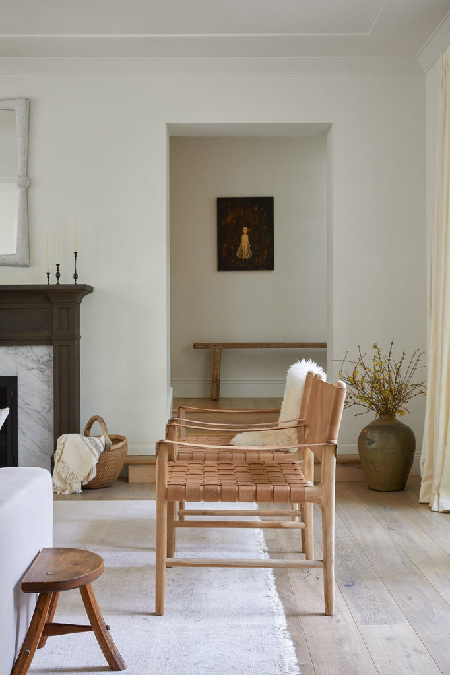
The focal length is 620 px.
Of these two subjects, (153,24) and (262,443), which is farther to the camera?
(153,24)

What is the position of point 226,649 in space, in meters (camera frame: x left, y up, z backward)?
(-0.01, -0.98, -1.94)

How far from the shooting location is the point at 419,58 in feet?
13.7

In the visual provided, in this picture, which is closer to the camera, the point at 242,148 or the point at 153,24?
the point at 153,24

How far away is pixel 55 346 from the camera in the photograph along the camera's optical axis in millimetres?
4195

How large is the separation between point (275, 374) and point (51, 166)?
3227 mm

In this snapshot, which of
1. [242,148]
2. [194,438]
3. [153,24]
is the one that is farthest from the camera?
[242,148]

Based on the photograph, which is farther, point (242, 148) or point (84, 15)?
point (242, 148)

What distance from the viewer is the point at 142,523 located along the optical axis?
325 cm

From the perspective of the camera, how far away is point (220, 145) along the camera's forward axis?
6.46m

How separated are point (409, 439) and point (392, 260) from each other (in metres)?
1.29

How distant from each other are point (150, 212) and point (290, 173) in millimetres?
2578

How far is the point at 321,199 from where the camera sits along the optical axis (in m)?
6.51

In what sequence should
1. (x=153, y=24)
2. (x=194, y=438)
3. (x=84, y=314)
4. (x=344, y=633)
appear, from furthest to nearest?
(x=84, y=314)
(x=153, y=24)
(x=194, y=438)
(x=344, y=633)

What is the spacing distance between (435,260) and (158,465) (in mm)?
2301

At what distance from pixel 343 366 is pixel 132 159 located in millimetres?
2074

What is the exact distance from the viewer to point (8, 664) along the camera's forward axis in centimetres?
163

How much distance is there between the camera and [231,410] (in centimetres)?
311

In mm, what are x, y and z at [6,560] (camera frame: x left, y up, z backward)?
(566, -577, -1603)

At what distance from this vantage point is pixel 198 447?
2482 millimetres

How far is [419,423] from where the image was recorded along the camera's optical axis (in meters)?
4.35

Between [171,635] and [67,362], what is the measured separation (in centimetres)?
248

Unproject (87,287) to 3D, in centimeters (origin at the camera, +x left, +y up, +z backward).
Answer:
(92, 34, -412)
